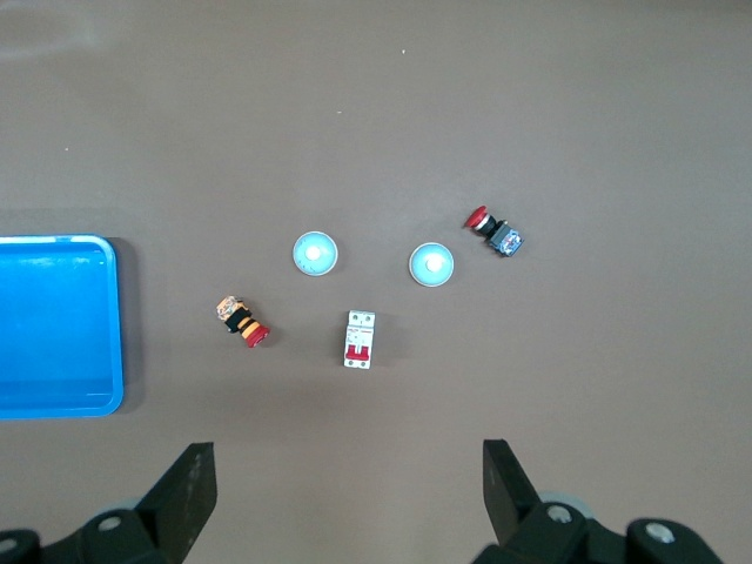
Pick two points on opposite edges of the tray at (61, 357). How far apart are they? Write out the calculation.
Real size ≈ 26.0 cm
Edge pixels: (61, 235), (61, 416)
Size in pixels = 416 - 235 = 181 px
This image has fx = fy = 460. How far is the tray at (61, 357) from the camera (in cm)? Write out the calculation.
Depth = focal length × real size / size in pixels = 460 × 26.0 / 181 = 66.1 cm
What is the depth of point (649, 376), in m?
0.673
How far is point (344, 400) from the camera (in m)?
0.678
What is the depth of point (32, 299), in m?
0.669
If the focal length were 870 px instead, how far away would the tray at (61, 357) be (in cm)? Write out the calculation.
Depth = focal length × real size / size in pixels = 870 × 26.0 / 181 = 125.0 cm
